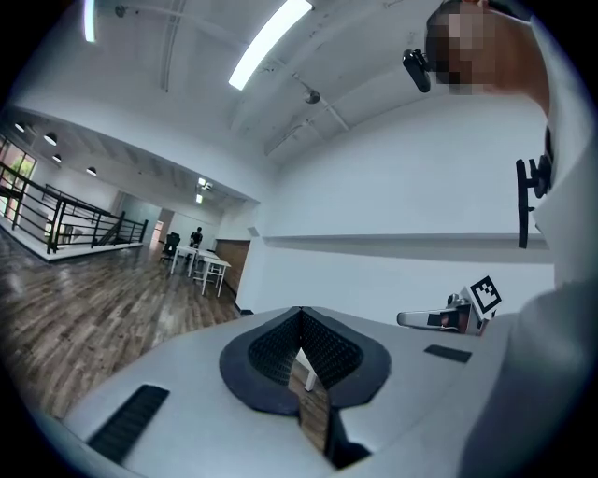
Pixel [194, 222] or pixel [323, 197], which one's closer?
Pixel [323, 197] is closest.

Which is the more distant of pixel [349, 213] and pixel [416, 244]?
Pixel [349, 213] sits farther back.

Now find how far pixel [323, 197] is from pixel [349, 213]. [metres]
approx 0.46 m

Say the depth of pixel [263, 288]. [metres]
About 2.33 m from the camera.

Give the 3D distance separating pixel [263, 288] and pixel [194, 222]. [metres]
~4.71 m

